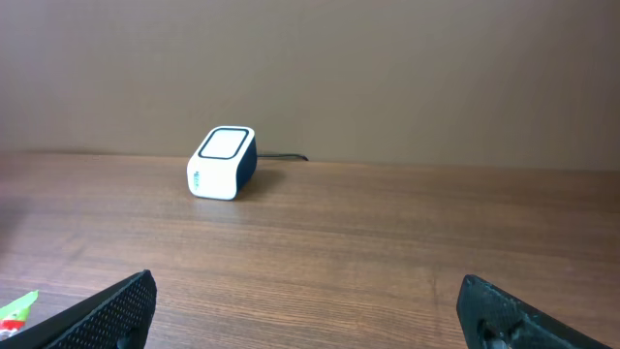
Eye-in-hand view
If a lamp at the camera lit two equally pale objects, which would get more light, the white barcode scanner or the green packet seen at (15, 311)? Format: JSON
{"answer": "the green packet"}
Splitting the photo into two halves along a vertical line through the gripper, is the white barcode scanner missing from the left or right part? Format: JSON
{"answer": "right"}
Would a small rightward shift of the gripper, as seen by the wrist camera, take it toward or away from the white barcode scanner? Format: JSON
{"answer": "away from"}
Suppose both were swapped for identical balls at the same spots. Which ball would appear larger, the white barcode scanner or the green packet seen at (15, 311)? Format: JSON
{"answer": "the green packet"}
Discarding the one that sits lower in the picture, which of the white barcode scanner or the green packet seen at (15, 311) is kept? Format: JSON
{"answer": "the white barcode scanner"}
